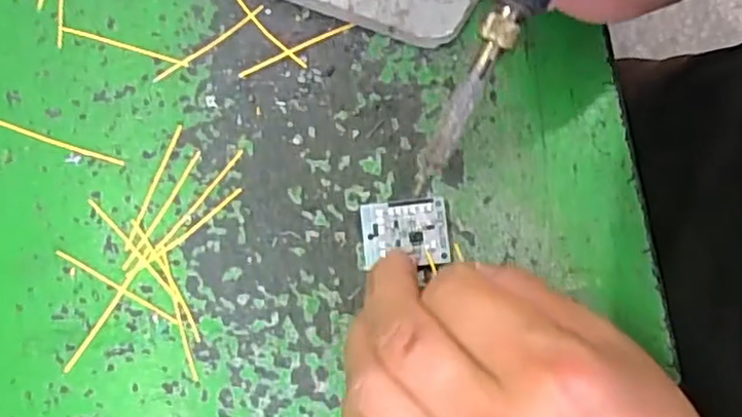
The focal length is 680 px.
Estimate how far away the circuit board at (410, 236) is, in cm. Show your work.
Edges: (362, 238), (448, 229)
Real size ≈ 3.3 cm
Size in the image = sqrt((448 - 362)^2 + (238 - 229)^2) = 86 px
Distance from the camera = focal length * real size / size in the image = 680 * 3.3 / 86 = 26.1 cm
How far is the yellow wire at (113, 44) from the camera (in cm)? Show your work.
Edges: (62, 28), (178, 61)
Real size ≈ 4.9 cm
Size in the image = sqrt((178 - 62)^2 + (61 - 28)^2) = 121 px
Distance from the camera = focal length * real size / size in the image = 680 * 4.9 / 121 = 27.5 cm
